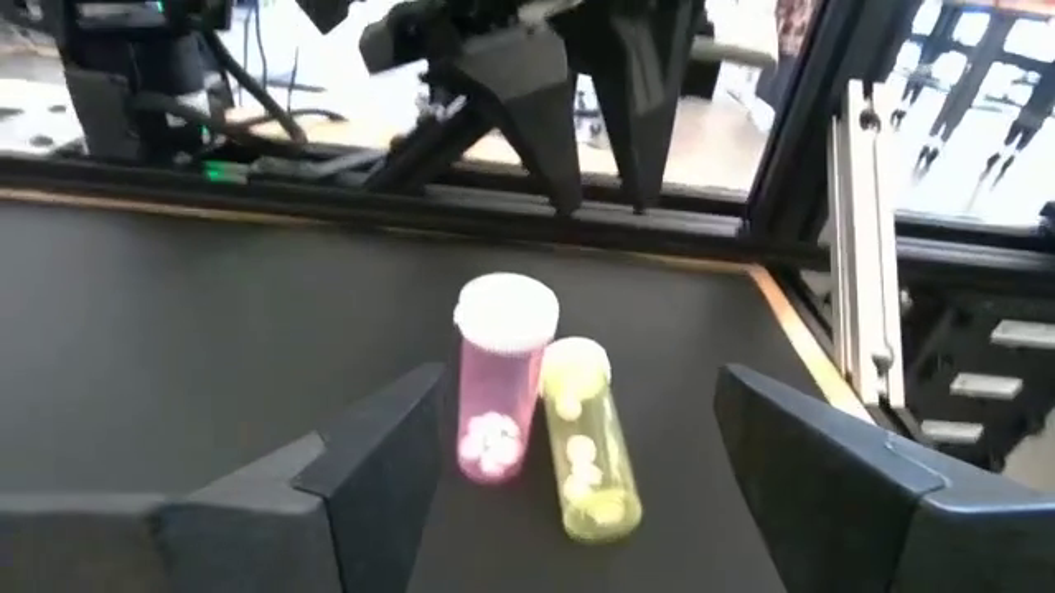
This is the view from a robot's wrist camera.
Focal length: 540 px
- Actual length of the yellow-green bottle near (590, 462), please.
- roughly 0.07 metres
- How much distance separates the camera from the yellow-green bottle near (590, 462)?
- roughly 0.16 metres
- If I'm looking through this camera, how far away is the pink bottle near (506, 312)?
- roughly 0.14 metres
